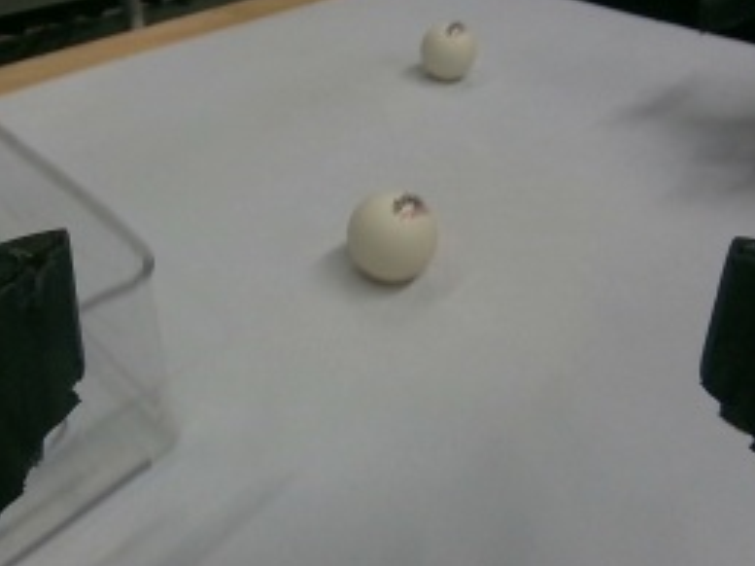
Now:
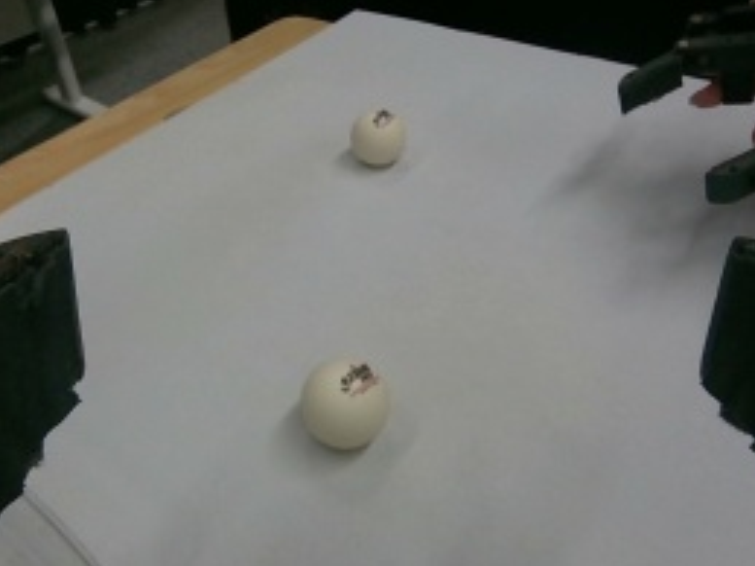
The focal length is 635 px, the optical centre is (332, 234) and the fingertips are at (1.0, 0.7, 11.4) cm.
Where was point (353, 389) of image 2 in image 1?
[404, 212]
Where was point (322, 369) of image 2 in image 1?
[374, 195]
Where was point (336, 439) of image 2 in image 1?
[381, 267]
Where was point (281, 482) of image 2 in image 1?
[321, 306]
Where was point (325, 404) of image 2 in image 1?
[374, 223]
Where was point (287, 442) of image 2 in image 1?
[329, 273]
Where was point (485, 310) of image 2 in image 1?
[537, 200]
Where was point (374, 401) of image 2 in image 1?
[423, 229]
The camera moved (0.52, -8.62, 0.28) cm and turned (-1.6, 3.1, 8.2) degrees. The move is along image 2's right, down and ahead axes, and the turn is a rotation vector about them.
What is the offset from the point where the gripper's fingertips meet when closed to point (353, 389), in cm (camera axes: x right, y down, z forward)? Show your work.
Match in image 1: (404, 212)
Lens distortion: small
Corrected for the turn = (404, 212) rotated by (1.6, -3.1, -8.2) degrees = (364, 187)
Disparity in y = 187 - 389 = -202 px
Pixels from centre = 187 - 234 = -47 px
Depth = (focal length × move down - pixels from centre × move ahead) / disparity = (635 × (-8.62) - (-47) × 0.28) / (-202) = (-5473.7 - (-13.16)) / (-202) = -5460.54 / (-202) = 27.0 cm
Right of the camera = (x - centre x) × depth / focal length = (353 - 332) × 27.0 / 635 = 0.9 cm
Down from the camera = (y - centre y) × depth / focal length = (389 - 234) × 27.0 / 635 = 6.6 cm
Offset = (right, down, depth) - fingertips = (0.9, 6.6, 27.0) - (1.0, 0.7, 11.4) = (-0.1, 5.9, 15.6) cm
If I closed now, would that point be between the fingertips? no
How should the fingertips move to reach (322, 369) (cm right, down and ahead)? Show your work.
Match in image 1: (374, 195)
Lens distortion: small
Corrected for the turn = (374, 195) rotated by (1.6, -3.1, -8.2) degrees = (332, 174)
Disparity in y = 174 - 369 = -195 px
Pixels from centre = 174 - 234 = -60 px
Depth = (focal length × move down - pixels from centre × move ahead) / disparity = (635 × (-8.62) - (-60) × 0.28) / (-195) = (-5473.7 - (-16.8)) / (-195) = -5456.9 / (-195) = 28.0 cm
Right of the camera = (x - centre x) × depth / focal length = (322 - 332) × 28.0 / 635 = -0.4 cm
Down from the camera = (y - centre y) × depth / focal length = (369 - 234) × 28.0 / 635 = 6.0 cm
Offset = (right, down, depth) - fingertips = (-0.4, 6.0, 28.0) - (1.0, 0.7, 11.4) = (-1.4, 5.3, 16.6) cm
If I closed now, would that point be between the fingertips? no
